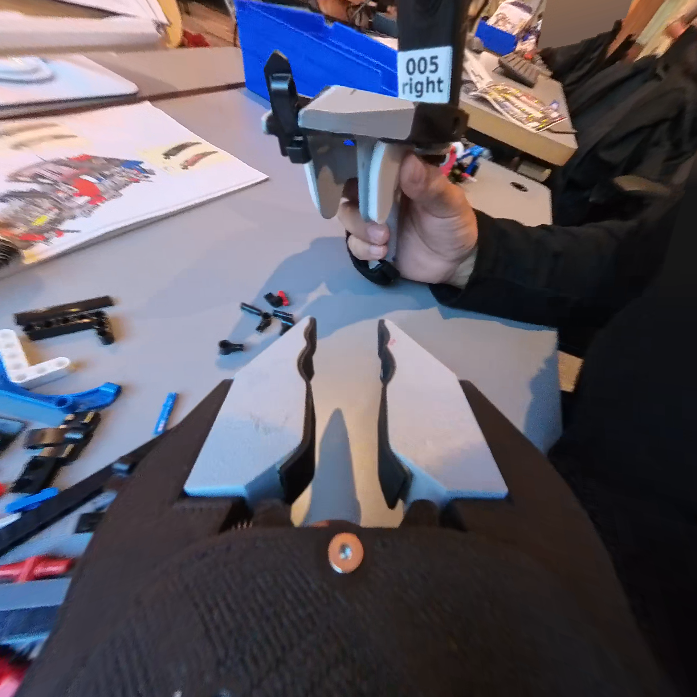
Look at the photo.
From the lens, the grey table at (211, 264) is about 9.6 inches away.
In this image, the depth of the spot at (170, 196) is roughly 11.0 inches.
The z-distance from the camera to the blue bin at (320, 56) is 16.0 inches.
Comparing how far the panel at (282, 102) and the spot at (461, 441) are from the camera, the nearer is the spot at (461, 441).
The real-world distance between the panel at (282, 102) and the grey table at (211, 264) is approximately 6.3 inches.
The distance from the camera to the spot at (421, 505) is 2.4 inches.
